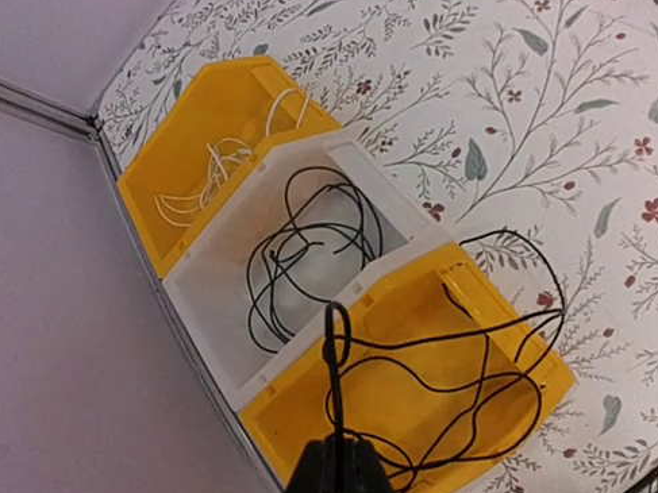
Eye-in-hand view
Operator: Say the depth of the white bin at (220, 297). Answer in inches. Reply in plain English. Don't guess: give "absent" if it isn't shown.
Robot: The camera is separated from the white bin at (220, 297) by 14.3 inches.
